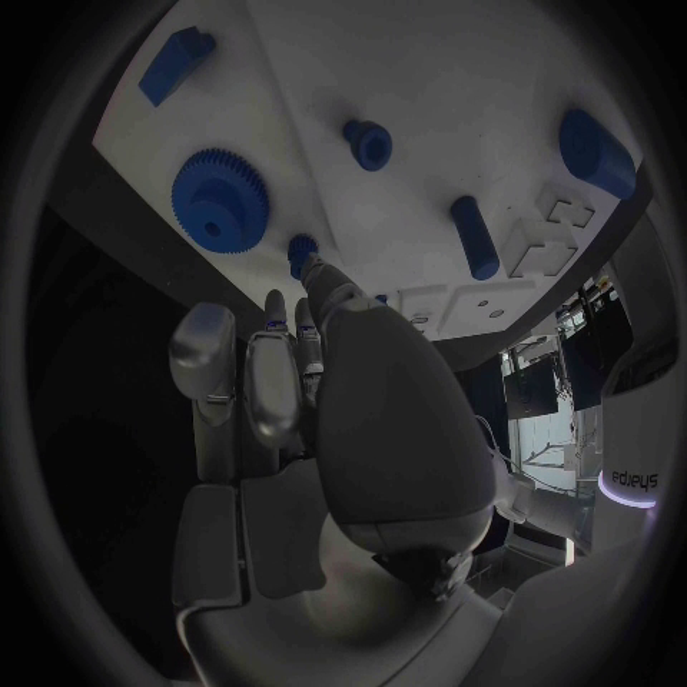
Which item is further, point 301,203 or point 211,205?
point 301,203

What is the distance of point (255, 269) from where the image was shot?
0.16m

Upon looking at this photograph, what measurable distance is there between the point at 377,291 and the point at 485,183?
0.428 ft

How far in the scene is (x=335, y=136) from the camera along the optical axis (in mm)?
64

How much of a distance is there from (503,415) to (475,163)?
1585 mm

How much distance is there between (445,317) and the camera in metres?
0.23

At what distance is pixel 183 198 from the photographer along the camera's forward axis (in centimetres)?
7.5

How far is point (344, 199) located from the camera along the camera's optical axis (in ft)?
0.31

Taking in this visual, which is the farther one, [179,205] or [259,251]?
[259,251]

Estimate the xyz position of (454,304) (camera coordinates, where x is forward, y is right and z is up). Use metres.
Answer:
(0.201, 0.137, 0.036)

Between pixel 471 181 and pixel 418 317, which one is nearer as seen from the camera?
pixel 471 181

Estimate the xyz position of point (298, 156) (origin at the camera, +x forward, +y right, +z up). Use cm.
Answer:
(8.2, -2.1, 7.8)

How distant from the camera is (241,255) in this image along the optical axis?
14.0 cm

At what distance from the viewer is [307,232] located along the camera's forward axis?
128mm

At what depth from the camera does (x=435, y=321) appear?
248 millimetres

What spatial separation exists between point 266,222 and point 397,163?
0.284ft

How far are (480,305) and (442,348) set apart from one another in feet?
0.63

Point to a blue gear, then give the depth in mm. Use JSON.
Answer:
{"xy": [215, 199], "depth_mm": 77}
